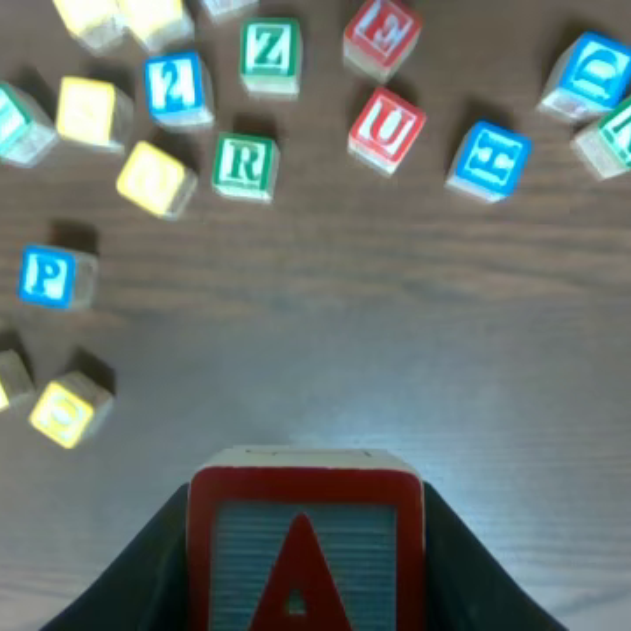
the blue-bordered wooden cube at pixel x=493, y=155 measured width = 34 millimetres.
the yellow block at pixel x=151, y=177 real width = 32 millimetres.
